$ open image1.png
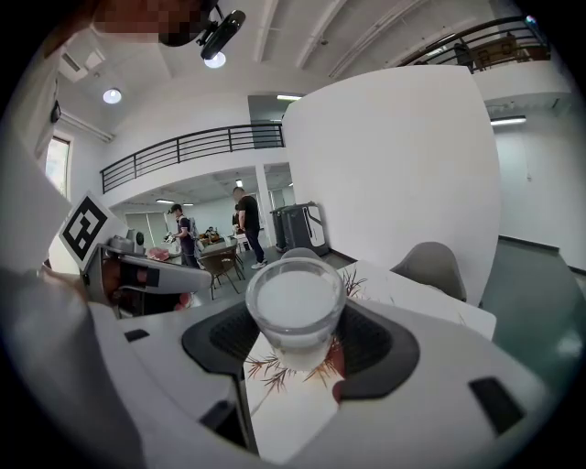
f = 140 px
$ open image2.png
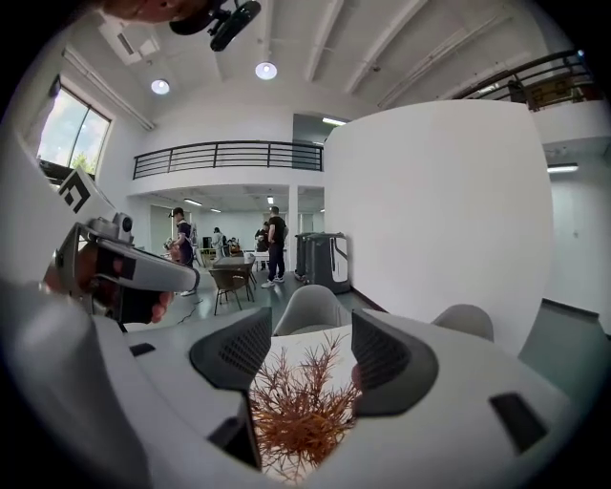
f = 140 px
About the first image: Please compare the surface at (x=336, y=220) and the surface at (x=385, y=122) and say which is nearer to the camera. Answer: the surface at (x=385, y=122)
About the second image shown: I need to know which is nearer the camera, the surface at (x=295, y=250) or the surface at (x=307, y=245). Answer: the surface at (x=307, y=245)
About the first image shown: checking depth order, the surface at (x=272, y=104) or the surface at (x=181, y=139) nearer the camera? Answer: the surface at (x=181, y=139)
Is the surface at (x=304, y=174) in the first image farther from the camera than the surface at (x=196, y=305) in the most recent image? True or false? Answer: true
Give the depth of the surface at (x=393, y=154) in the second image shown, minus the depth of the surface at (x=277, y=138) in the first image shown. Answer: -2.40 m
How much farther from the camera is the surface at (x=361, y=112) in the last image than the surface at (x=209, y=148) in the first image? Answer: 0.88 m
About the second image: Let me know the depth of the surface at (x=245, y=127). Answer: ~3.53 m
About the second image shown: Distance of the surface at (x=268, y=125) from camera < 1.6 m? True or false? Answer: false
